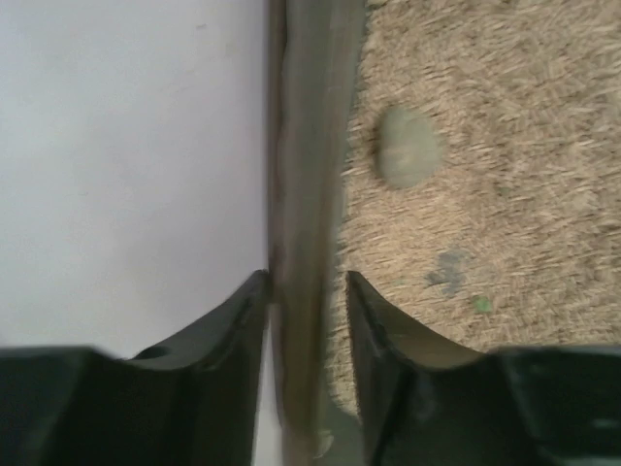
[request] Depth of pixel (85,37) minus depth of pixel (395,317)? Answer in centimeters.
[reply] 10.2 cm behind.
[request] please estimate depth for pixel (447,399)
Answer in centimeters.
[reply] That's 4.8 cm.
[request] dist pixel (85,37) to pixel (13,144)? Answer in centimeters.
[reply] They're about 10.0 cm apart.
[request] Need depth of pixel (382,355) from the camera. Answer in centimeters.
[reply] I'd estimate 7.5 cm.
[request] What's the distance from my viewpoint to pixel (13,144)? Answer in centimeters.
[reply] 24.5 cm or so.
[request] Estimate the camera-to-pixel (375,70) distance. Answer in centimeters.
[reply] Estimated at 14.7 cm.
